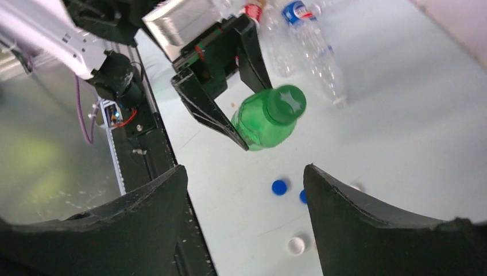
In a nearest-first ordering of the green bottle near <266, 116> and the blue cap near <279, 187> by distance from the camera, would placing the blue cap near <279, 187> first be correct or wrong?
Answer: Wrong.
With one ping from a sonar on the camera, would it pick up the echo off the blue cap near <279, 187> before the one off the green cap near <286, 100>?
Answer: No.
